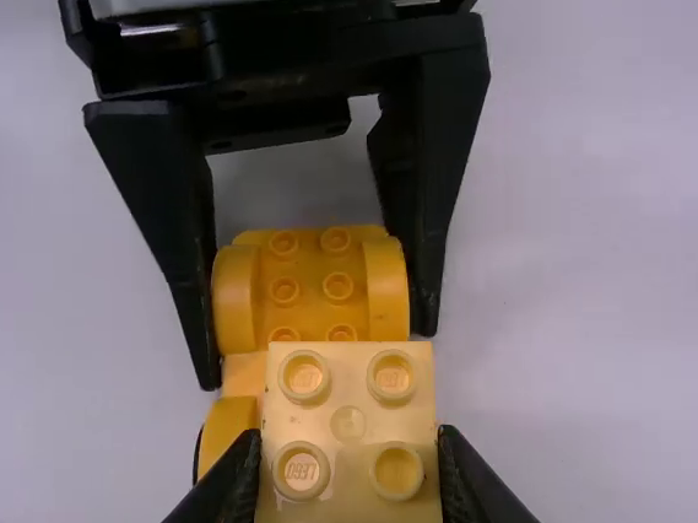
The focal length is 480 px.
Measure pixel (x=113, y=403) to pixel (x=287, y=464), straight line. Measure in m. 0.089 metres
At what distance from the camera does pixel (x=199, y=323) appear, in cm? 12.8 centimetres
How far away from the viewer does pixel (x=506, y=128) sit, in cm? 20.3 centimetres
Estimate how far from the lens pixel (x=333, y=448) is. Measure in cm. 8.5 centimetres
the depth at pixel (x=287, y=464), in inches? 3.3 inches
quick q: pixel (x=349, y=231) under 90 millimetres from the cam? No
